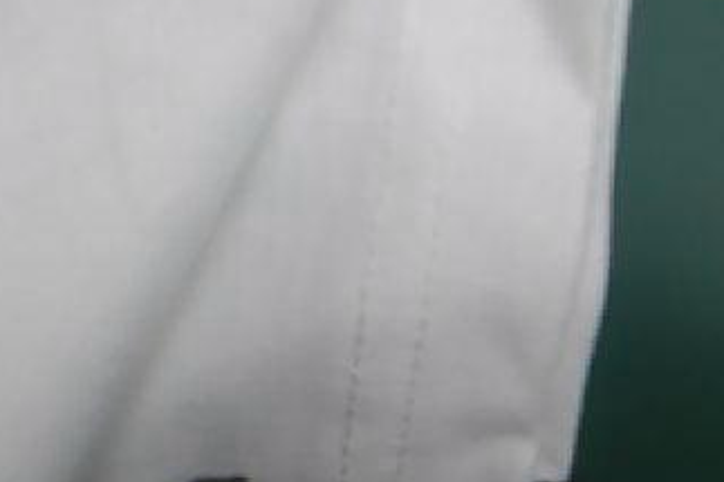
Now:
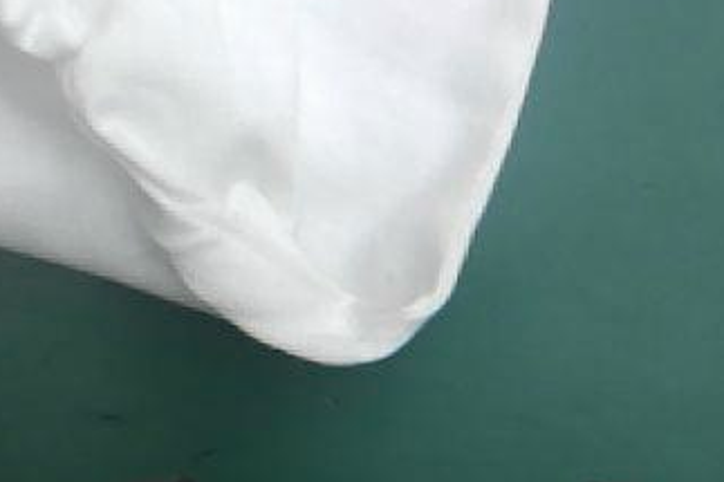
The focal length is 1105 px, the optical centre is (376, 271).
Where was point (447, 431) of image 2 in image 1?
out of view
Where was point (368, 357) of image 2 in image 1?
out of view
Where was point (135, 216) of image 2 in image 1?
out of view
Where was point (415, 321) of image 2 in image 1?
out of view
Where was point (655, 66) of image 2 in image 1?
out of view
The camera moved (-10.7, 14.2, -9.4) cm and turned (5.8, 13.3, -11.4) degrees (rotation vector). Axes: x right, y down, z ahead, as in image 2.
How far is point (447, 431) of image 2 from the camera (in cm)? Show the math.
Same point in image 1: out of view, so can't triangulate
Estimated depth ≈ 22.5 cm
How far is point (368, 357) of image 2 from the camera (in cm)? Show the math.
Same point in image 1: out of view, so can't triangulate
Estimated depth ≈ 20.2 cm
